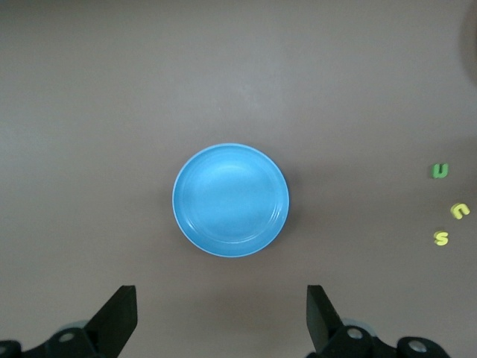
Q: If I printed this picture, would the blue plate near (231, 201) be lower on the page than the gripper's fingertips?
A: No.
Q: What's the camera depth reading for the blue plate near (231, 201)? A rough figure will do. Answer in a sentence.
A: In camera coordinates, the blue plate near (231, 201) has a depth of 20 inches.
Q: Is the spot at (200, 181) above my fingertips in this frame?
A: Yes.
